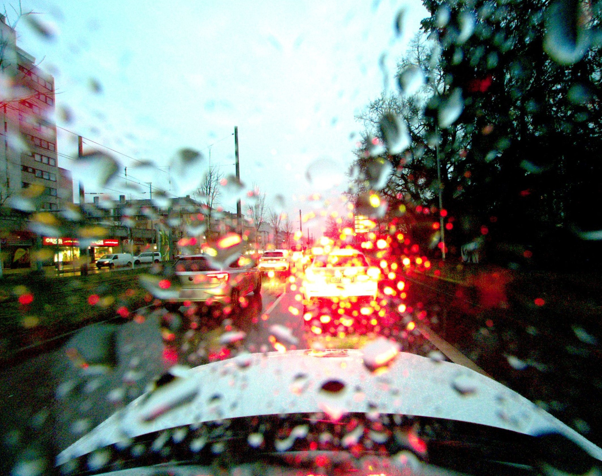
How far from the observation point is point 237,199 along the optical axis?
19.7 meters

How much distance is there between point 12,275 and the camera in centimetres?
3170

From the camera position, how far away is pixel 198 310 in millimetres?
6337

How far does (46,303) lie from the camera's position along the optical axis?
28.2 ft

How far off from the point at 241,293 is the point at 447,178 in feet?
39.8

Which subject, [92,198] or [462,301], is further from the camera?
[92,198]

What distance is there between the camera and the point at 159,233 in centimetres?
6443

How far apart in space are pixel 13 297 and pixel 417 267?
1565 centimetres

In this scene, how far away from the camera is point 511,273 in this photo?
6.35 meters

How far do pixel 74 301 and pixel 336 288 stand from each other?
785 centimetres

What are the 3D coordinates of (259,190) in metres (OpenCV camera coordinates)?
(-3.62, -4.17, 25.04)

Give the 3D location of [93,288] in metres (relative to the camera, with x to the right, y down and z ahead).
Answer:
(-8.15, 1.97, 11.51)

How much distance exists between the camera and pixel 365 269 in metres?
6.16

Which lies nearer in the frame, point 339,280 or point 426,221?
point 339,280

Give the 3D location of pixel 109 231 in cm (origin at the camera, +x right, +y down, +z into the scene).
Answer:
(-3210, -107, 4926)

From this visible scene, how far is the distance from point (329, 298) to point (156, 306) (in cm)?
456

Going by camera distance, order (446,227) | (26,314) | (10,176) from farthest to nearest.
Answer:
(10,176), (446,227), (26,314)

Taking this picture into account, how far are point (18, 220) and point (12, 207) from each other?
8.79 m

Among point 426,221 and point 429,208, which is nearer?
point 429,208

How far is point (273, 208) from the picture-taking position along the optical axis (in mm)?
35151

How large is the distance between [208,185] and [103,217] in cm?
2541

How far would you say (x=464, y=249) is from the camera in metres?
10.6

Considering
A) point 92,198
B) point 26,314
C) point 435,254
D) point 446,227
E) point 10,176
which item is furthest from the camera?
point 10,176
